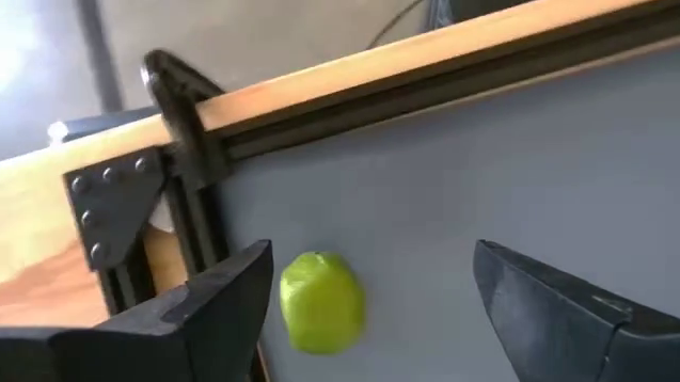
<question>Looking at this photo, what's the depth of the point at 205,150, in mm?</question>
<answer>around 197 millimetres</answer>
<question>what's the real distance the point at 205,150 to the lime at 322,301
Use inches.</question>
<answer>around 4.2 inches</answer>
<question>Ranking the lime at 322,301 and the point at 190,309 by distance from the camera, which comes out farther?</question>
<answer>the lime at 322,301</answer>
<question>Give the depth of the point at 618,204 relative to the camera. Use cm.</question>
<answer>around 19.7 centimetres</answer>
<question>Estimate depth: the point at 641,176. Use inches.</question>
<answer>around 7.7 inches</answer>
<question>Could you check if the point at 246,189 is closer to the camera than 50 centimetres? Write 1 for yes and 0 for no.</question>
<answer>1</answer>
